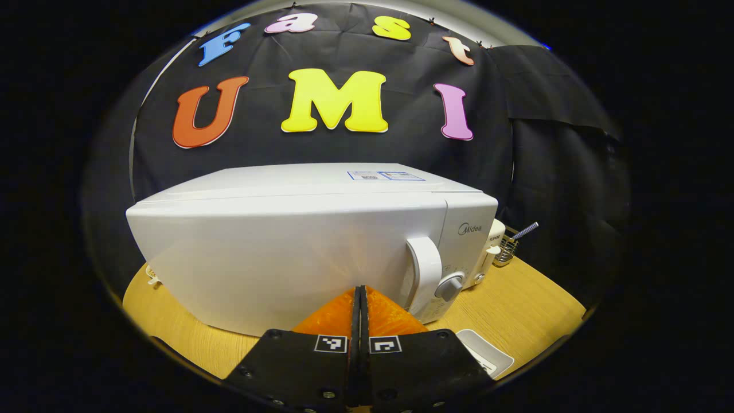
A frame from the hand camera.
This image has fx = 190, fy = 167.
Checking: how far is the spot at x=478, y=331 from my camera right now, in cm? About 19.6 centimeters
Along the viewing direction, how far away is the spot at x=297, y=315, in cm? About 13.6 centimeters
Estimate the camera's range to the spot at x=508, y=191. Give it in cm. About 73.0 centimeters
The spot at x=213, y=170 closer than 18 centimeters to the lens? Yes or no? No
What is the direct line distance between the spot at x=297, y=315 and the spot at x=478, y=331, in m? About 0.287 meters
